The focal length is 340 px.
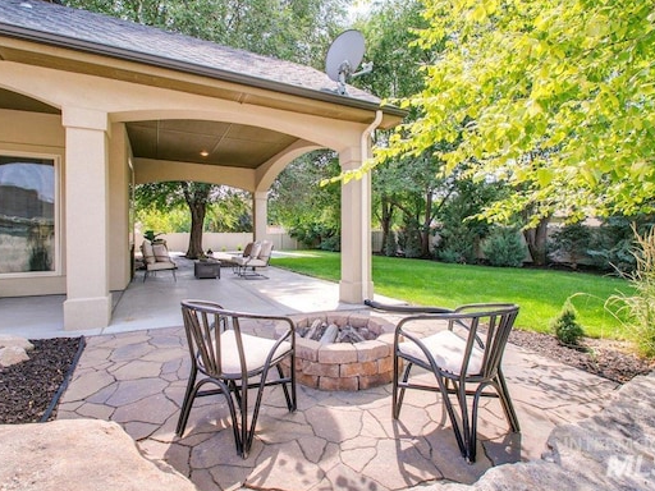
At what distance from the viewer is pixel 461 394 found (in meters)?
1.99

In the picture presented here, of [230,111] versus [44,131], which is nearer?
[230,111]

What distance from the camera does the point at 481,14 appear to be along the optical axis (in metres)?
1.99

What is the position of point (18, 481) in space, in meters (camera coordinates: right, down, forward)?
(-1.16, 0.88, 1.23)

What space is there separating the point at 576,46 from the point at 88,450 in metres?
3.37

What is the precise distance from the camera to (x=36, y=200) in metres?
5.84

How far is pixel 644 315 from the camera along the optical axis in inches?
145

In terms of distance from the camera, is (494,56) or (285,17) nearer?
(494,56)

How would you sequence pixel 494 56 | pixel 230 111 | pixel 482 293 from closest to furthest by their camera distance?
pixel 494 56 < pixel 230 111 < pixel 482 293

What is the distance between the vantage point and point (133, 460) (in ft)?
4.84

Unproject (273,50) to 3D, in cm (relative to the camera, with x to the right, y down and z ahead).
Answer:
(-190, -672, 1155)

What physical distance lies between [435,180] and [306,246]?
46.6ft

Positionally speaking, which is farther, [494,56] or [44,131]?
[44,131]

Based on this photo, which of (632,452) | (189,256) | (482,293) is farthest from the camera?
(189,256)

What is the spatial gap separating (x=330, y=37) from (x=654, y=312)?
14.3 m

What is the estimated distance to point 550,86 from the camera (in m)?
1.93

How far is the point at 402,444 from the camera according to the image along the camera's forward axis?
2.07 m

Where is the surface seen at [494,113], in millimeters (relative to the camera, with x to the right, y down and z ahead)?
(1080, -865, 2263)

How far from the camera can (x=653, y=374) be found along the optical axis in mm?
2958

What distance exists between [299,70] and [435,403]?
20.1 ft

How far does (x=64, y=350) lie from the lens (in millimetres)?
3267

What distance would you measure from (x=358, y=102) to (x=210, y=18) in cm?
903

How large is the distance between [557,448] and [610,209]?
3.48m
